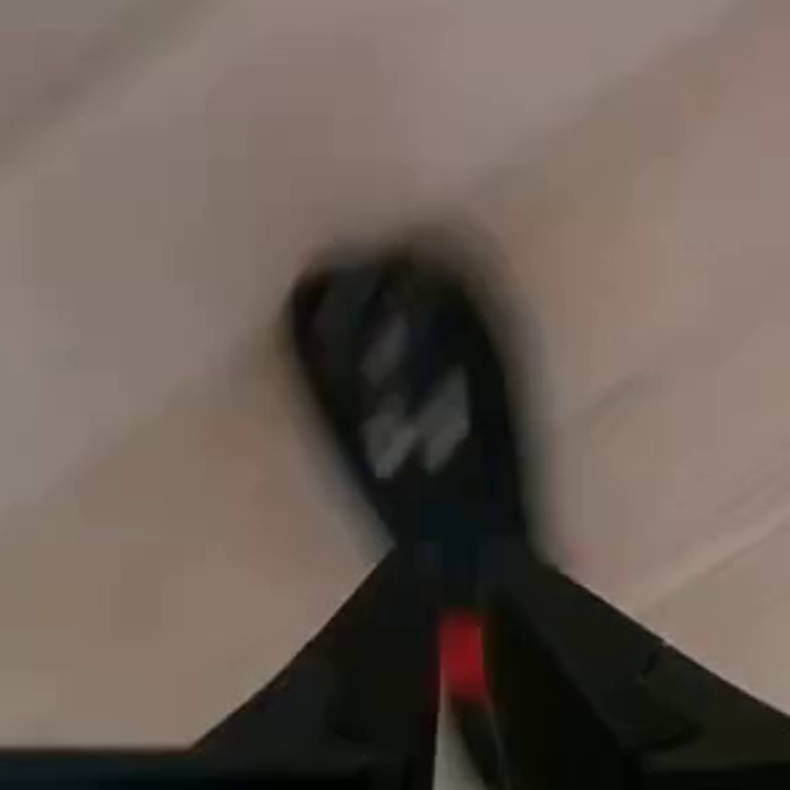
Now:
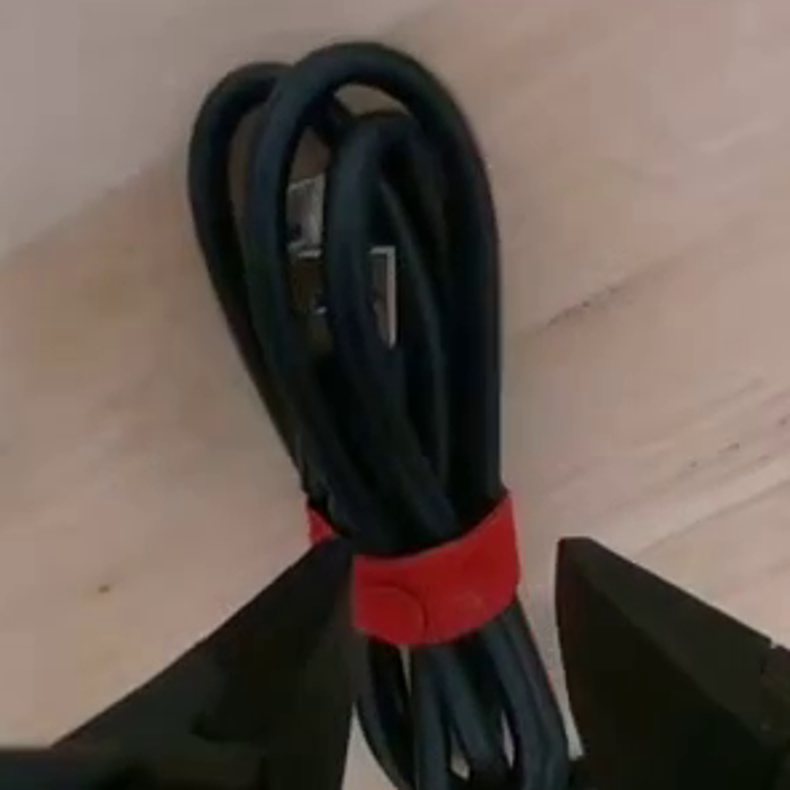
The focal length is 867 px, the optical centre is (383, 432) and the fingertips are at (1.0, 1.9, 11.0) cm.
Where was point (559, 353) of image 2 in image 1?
[601, 431]
